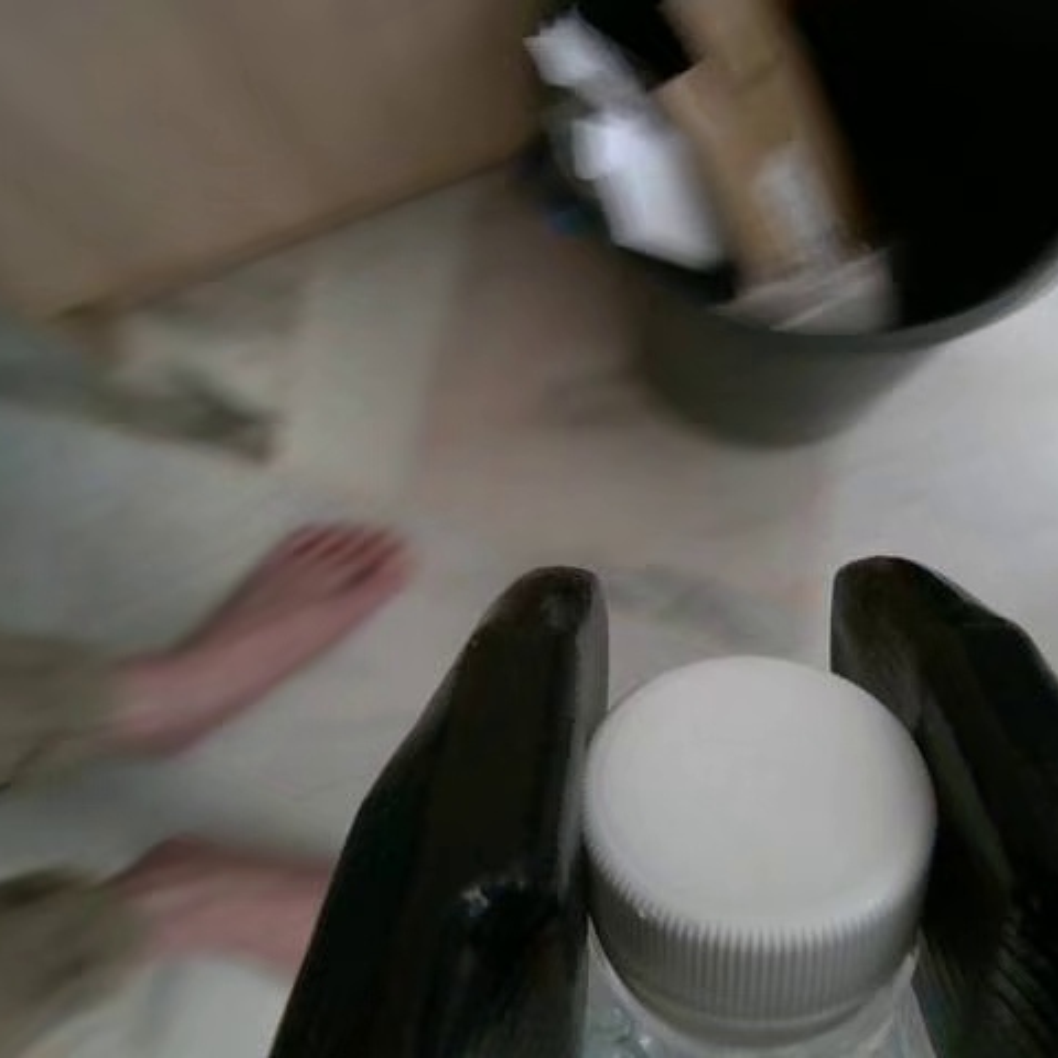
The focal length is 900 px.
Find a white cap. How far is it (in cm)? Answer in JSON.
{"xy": [754, 827], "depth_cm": 6.6}
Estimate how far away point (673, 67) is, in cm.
52.3
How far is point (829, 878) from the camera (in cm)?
6.3
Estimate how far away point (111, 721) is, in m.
0.58
